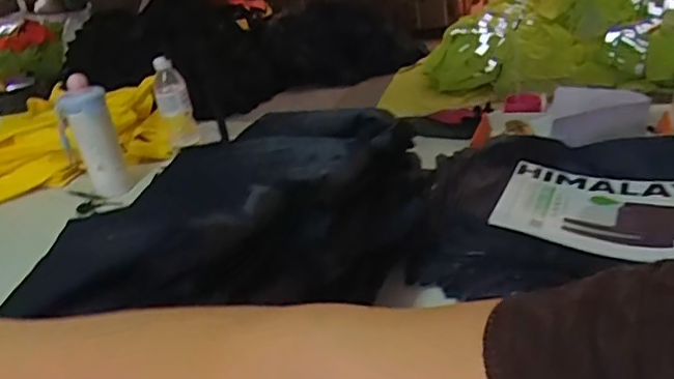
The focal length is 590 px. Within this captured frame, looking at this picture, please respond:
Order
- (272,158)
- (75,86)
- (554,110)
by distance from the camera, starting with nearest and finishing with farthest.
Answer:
1. (272,158)
2. (554,110)
3. (75,86)

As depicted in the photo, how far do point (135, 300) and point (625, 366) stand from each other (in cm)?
34.7

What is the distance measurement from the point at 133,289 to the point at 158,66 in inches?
32.56

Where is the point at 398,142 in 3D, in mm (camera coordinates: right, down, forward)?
(83, -63, 795)

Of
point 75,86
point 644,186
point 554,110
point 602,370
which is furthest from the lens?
point 75,86

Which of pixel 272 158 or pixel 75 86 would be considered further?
pixel 75 86

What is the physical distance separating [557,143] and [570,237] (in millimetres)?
293

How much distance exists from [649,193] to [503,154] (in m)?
0.228

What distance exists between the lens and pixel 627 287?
0.194 metres

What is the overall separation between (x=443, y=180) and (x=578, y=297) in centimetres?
76.9

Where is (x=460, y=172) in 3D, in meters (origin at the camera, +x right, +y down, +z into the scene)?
(0.189, -0.026, 0.905)

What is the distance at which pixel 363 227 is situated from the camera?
684 millimetres

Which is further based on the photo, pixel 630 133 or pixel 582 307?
pixel 630 133

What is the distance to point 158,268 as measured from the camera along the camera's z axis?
429 millimetres

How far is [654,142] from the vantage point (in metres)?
0.961

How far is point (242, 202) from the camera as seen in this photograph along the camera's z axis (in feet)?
1.716

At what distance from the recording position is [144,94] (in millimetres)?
1285

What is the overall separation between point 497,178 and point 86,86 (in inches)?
29.46

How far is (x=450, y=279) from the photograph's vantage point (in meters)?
0.746

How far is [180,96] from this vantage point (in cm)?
119.0

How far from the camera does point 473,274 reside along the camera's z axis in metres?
0.739

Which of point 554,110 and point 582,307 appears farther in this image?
point 554,110

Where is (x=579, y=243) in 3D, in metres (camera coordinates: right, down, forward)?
(0.307, 0.069, 0.754)
